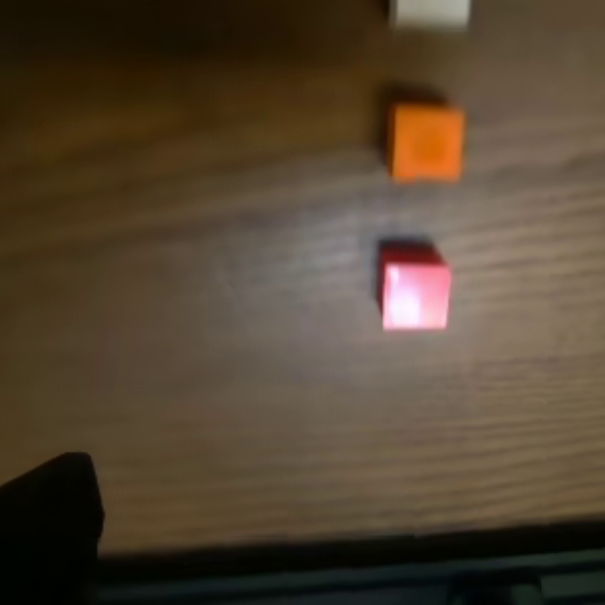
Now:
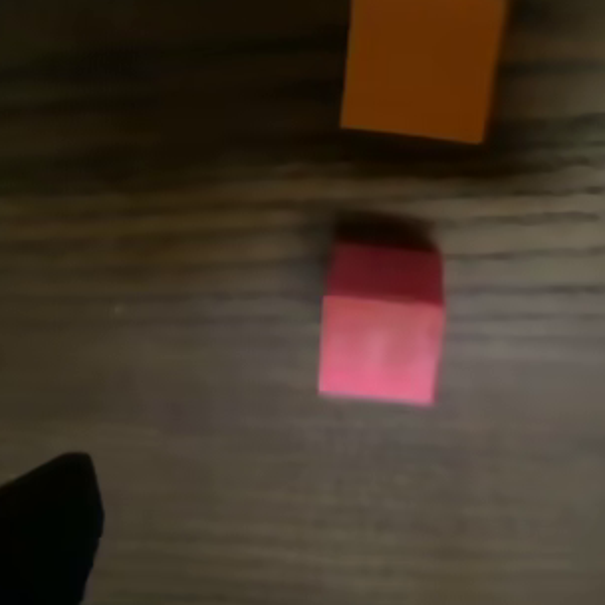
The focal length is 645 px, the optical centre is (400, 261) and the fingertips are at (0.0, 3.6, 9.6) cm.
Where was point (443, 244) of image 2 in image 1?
[440, 246]
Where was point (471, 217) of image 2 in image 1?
[453, 229]
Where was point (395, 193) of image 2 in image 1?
[412, 218]
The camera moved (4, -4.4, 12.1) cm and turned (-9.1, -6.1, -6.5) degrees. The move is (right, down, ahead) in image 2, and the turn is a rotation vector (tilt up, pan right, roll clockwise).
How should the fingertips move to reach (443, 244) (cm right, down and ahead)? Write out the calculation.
Match in image 1: (440, 246)
Lens distortion: small
Corrected for the turn = (440, 246) rotated by (9.1, 6.1, 6.5) degrees = (518, 150)
Parallax in y = 150 - 244 = -94 px
Pixels from centre = 150 - 261 = -111 px
Depth = (focal length · move down - pixels from centre · move ahead) / parallax = (645 · (-4.4) - (-111) · 12.1) / (-94) = (-2838 - (-1343.1)) / (-94) = -1494.9 / (-94) = 15.9 cm
Right of the camera = (x - centre x) · depth / focal length = (443 - 400) · 15.9 / 645 = 1.1 cm
Down from the camera = (y - centre y) · depth / focal length = (244 - 261) · 15.9 / 645 = -0.4 cm
Offset = (right, down, depth) - fingertips = (1.1, -0.4, 15.9) - (0.0, 3.6, 9.6) = (1.1, -4.0, 6.3) cm
Between the fingers? no
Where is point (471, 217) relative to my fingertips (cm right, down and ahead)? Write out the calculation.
Match in image 1: (453, 229)
Lens distortion: small
Corrected for the turn = (453, 229) rotated by (9.1, 6.1, 6.5) degrees = (534, 134)
Parallax in y = 134 - 217 = -83 px
Pixels from centre = 134 - 261 = -127 px
Depth = (focal length · move down - pixels from centre · move ahead) / parallax = (645 · (-4.4) - (-127) · 12.1) / (-83) = (-2838 - (-1536.7)) / (-83) = -1301.3 / (-83) = 15.7 cm
Right of the camera = (x - centre x) · depth / focal length = (471 - 400) · 15.7 / 645 = 1.7 cm
Down from the camera = (y - centre y) · depth / focal length = (217 - 261) · 15.7 / 645 = -1.1 cm
Offset = (right, down, depth) - fingertips = (1.7, -1.1, 15.7) - (0.0, 3.6, 9.6) = (1.7, -4.7, 6.1) cm
Between the fingers? no
